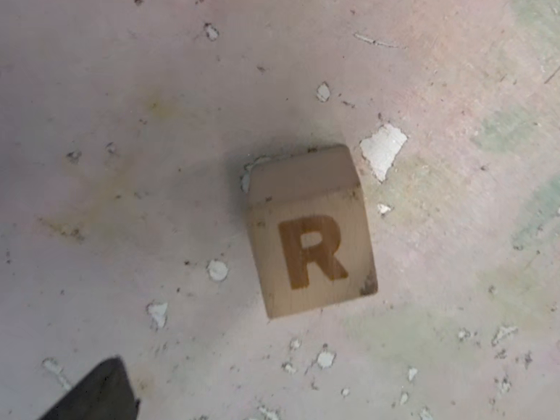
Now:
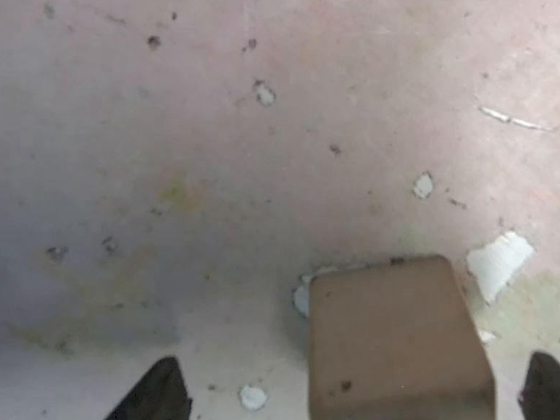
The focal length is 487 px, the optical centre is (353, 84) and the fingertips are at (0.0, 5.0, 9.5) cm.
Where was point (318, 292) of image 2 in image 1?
[257, 172]
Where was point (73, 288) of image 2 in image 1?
[85, 184]
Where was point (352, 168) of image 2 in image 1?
[273, 81]
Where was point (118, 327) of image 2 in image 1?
[117, 214]
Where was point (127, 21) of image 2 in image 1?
out of view
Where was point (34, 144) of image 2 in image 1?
[60, 75]
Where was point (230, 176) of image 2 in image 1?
[192, 92]
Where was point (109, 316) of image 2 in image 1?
[111, 205]
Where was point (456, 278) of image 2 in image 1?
[353, 160]
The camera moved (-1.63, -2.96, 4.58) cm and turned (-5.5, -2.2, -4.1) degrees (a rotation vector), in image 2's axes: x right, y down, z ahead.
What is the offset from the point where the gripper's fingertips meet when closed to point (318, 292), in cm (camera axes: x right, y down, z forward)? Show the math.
Same point in image 1: (257, 172)
Lens distortion: small
Corrected for the turn = (257, 172) rotated by (5.5, 2.2, 4.1) degrees = (273, 118)
Shift in y = 118 - 292 = -174 px
Pixels from centre = 118 - 84 = 34 px
Depth = (focal length · move down - pixels from centre · move ahead) / shift = (487 · (-2.96) - 34 · 4.58) / (-174) = (-1441.52 - 155.72) / (-174) = -1597.24 / (-174) = 9.2 cm
Right of the camera ≈ -0.7 cm
Down from the camera ≈ 3.7 cm
Offset = (right, down, depth) - fingertips = (-0.7, 3.7, 9.2) - (0.0, 5.0, 9.5) = (-0.7, -1.3, -0.3) cm
Is that point where the fingertips would close? maybe
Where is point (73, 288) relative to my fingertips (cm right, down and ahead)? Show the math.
Same point in image 1: (85, 184)
Lens distortion: small
Corrected for the turn = (85, 184) rotated by (5.5, 2.2, 4.1) degrees = (108, 117)
Shift in y = 117 - 288 = -171 px
Pixels from centre = 117 - 84 = 33 px
Depth = (focal length · move down - pixels from centre · move ahead) / shift = (487 · (-2.96) - 33 · 4.58) / (-171) = (-1441.52 - 151.14) / (-171) = -1592.66 / (-171) = 9.3 cm
Right of the camera ≈ -5.3 cm
Down from the camera ≈ 3.6 cm
Offset = (right, down, depth) - fingertips = (-5.3, 3.6, 9.3) - (0.0, 5.0, 9.5) = (-5.3, -1.4, -0.2) cm
Is that point where the fingertips would close? no
